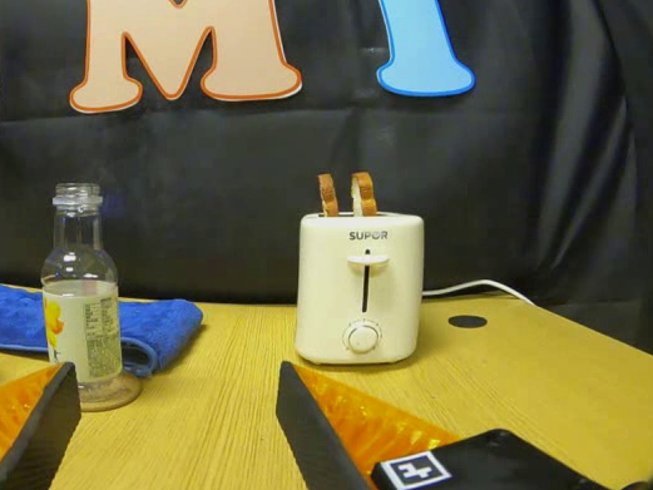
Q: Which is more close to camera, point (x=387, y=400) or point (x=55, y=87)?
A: point (x=387, y=400)
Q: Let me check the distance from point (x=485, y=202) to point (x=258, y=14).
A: ~494 millimetres
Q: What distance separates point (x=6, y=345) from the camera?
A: ~316 millimetres
